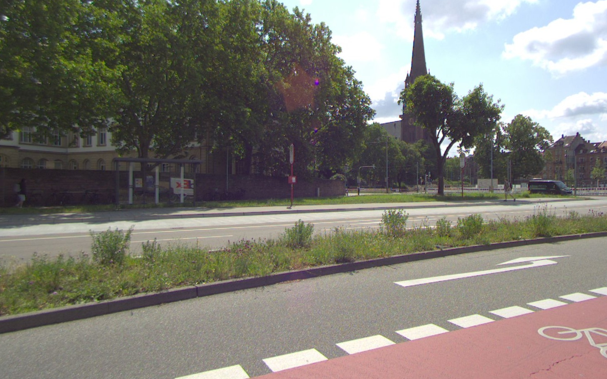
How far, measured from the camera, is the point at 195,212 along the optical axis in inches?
766

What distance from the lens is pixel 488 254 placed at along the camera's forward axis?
7.83m

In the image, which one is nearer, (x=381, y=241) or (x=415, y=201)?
(x=381, y=241)

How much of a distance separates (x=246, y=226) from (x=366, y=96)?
38.0 meters

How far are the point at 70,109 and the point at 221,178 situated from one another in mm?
17102

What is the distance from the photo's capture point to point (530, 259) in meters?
7.53

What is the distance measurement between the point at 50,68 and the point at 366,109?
115 feet

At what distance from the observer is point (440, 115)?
37277mm

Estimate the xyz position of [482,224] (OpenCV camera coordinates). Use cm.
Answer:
(475, 88, 1080)

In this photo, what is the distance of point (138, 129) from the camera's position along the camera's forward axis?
32.8m

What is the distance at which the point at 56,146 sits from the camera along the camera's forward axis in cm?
6205

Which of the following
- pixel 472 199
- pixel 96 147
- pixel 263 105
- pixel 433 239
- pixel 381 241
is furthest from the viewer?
pixel 96 147

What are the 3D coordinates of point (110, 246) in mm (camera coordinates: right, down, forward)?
(-2931, 830, 6346)

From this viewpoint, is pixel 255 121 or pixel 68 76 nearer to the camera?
pixel 68 76

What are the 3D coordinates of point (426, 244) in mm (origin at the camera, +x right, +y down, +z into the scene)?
(2429, 1051, 8080)

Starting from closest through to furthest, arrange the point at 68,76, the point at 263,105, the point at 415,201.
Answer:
1. the point at 68,76
2. the point at 415,201
3. the point at 263,105

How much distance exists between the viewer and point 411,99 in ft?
128

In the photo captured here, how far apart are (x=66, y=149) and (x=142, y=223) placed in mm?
55768

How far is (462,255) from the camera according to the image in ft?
25.3

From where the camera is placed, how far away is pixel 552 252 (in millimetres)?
8320

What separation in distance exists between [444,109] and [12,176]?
33.4m

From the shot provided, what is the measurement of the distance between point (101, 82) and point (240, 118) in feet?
31.4

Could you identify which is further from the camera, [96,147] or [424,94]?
[96,147]
